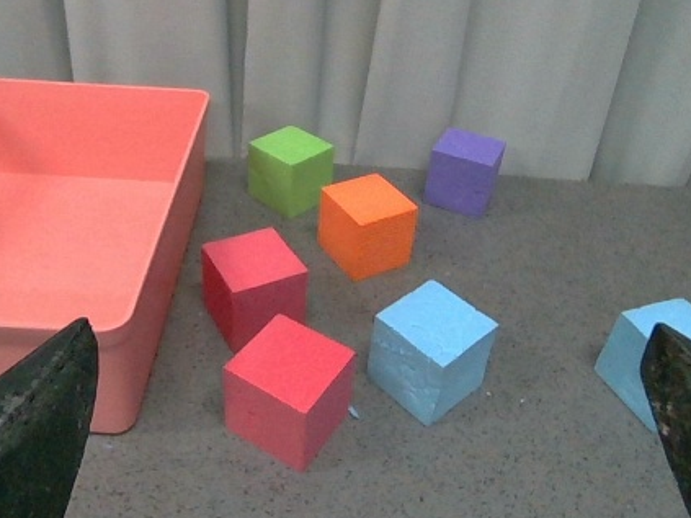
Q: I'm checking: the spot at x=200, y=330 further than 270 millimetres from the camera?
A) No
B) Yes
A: B) Yes
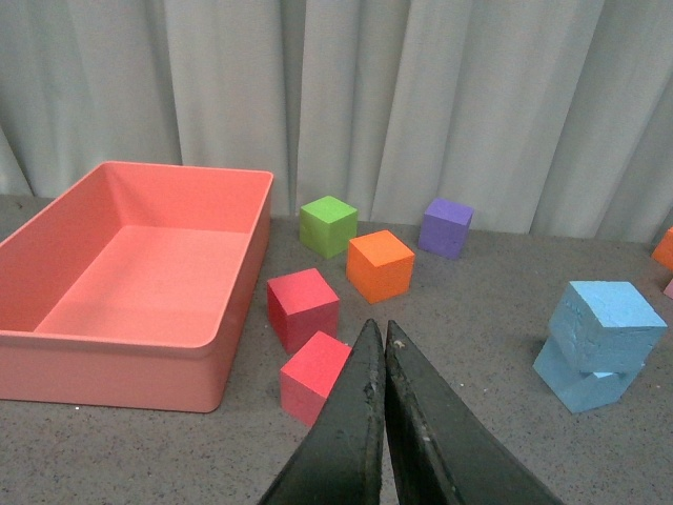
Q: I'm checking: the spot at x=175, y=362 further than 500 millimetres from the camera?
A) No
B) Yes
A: A) No
